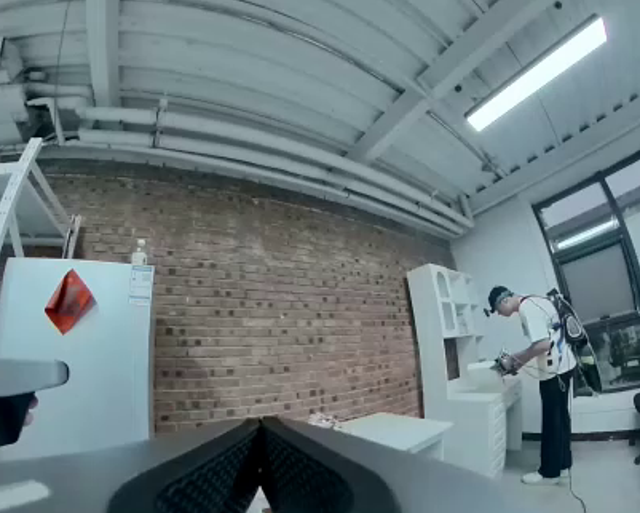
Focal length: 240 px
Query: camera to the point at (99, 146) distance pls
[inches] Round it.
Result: 42 inches
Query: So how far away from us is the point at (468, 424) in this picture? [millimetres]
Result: 1491 millimetres
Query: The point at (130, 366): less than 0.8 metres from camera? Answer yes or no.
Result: yes
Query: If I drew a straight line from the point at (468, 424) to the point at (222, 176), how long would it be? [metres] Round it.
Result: 2.63 metres
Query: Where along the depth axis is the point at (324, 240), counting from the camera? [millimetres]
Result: 1969 millimetres
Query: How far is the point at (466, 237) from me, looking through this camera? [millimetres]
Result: 3048 millimetres
